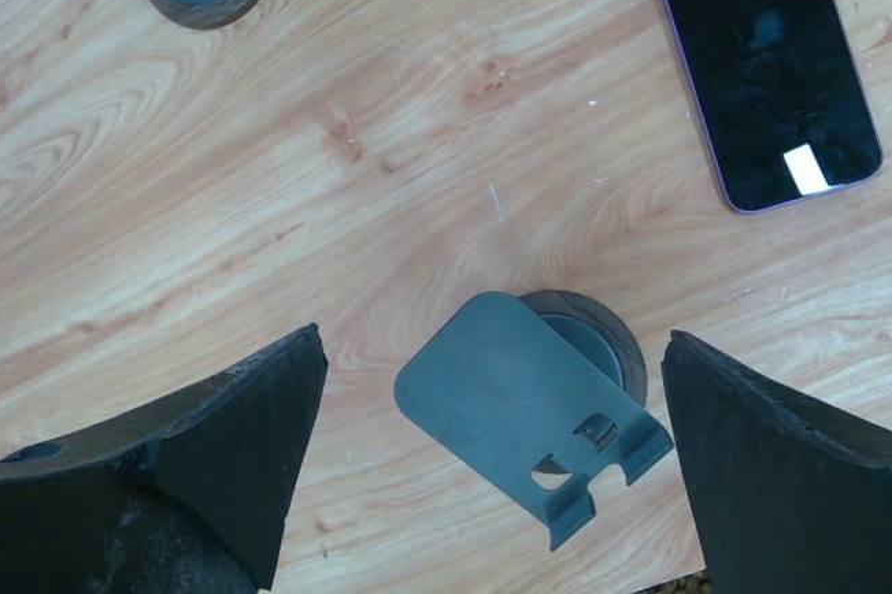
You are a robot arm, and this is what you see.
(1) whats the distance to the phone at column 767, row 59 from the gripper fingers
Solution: 21.7 centimeters
